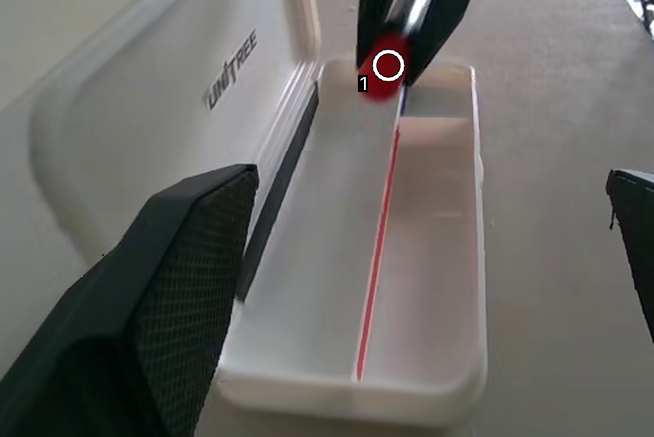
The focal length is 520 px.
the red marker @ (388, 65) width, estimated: 17 mm
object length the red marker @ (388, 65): 29 mm
